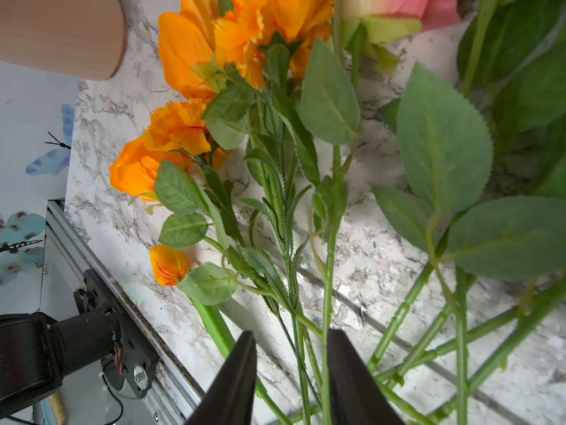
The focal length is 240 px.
The straight-line distance between the gripper tips and the large leaf located at (x=330, y=107) is 10.7 centimetres.
You point straight at the thin green stem located at (x=485, y=15) after moving 9.3 centimetres to the right and 11.5 centimetres up.
The approach depth from the fingertips to the thin green stem located at (x=485, y=15) is about 7.6 centimetres.
